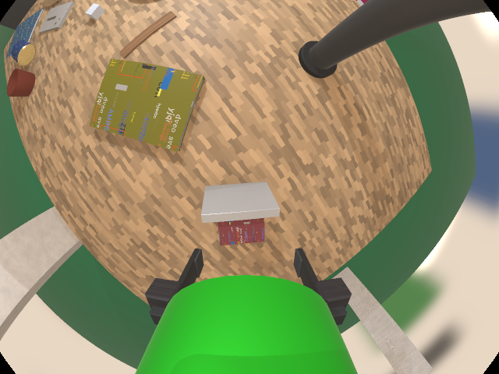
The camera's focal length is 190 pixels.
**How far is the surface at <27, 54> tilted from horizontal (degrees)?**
90

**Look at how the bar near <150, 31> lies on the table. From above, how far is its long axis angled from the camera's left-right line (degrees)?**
38

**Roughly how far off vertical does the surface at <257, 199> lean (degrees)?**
11

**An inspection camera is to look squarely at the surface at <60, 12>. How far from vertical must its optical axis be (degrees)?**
1

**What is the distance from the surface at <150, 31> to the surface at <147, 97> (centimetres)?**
17

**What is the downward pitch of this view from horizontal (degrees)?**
73

